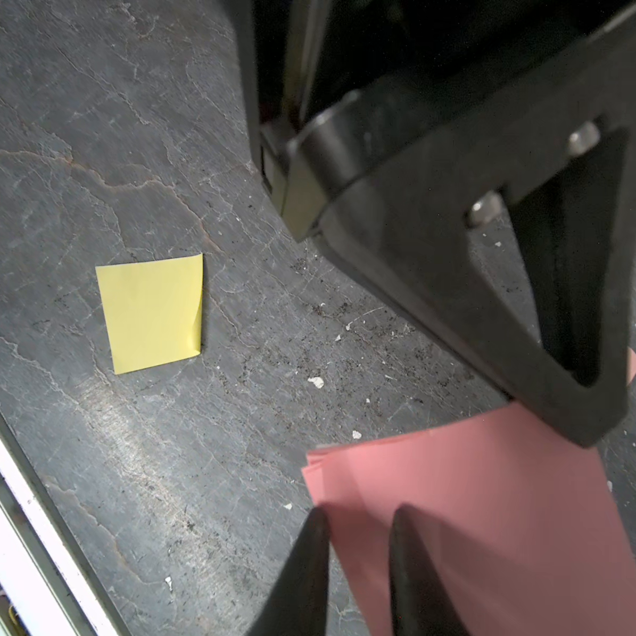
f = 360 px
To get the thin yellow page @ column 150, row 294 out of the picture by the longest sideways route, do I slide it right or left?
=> right
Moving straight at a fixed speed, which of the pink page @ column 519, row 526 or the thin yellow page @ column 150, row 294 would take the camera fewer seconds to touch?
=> the pink page
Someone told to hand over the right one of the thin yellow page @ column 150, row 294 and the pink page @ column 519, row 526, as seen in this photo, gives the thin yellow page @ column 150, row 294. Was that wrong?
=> yes
